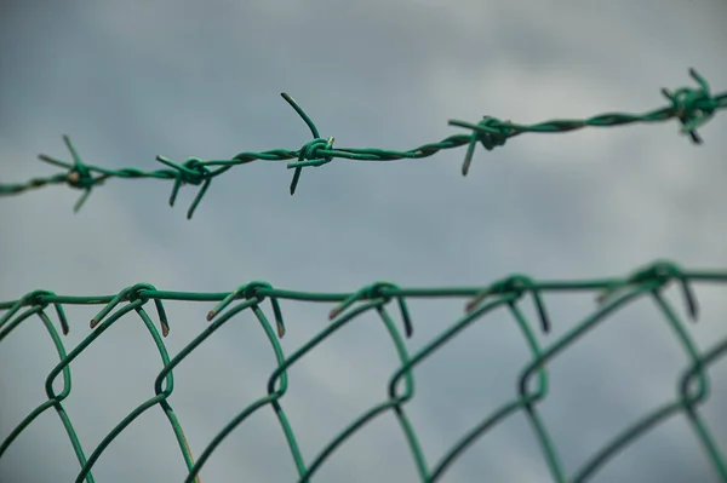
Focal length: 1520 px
### Compute the depth of the wire loop on fence top at <659, 280> in camera coordinates. [mm]
approximately 637 millimetres

